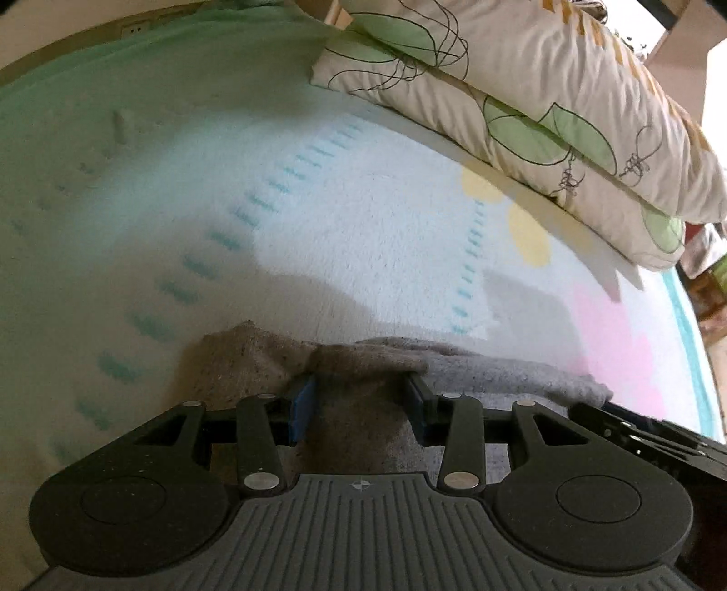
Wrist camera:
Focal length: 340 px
### Can you measure pixel (250,277) to pixel (450,152), in m?
Estimated: 0.303 m.

### Please tell me the depth of pixel (301,398) as seen from the camera. In m, please.
Around 0.109 m.

### I need the actual distance from pixel (628,207) to pixel (160,247), not the on-screen one. In m, please.
About 0.529 m apart.

